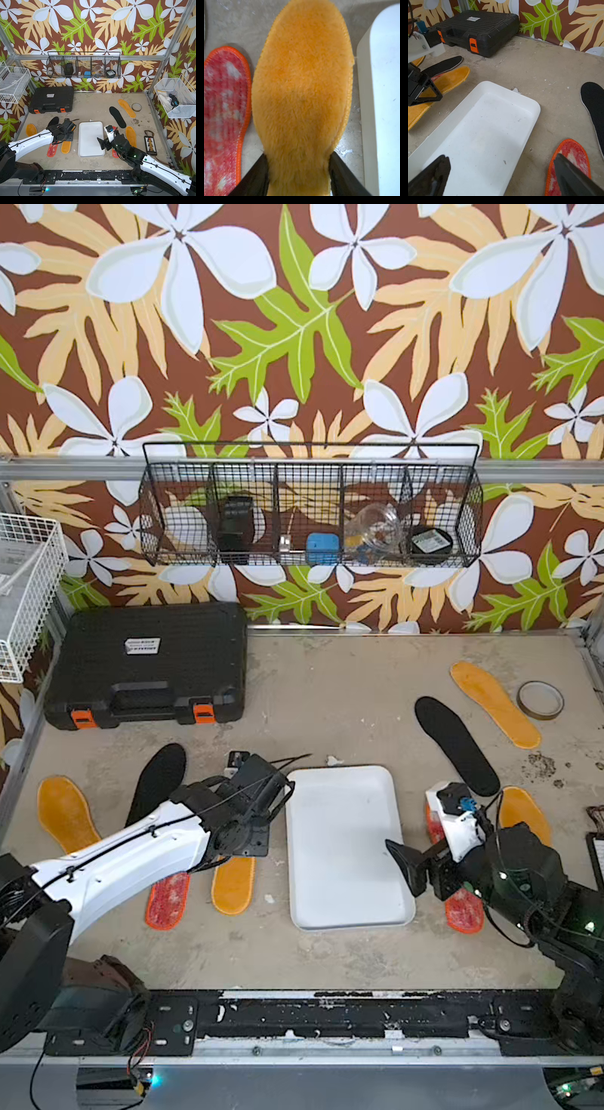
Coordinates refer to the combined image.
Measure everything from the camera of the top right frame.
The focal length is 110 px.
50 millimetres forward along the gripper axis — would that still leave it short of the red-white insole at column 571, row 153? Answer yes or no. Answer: Yes
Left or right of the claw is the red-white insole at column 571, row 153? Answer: Right
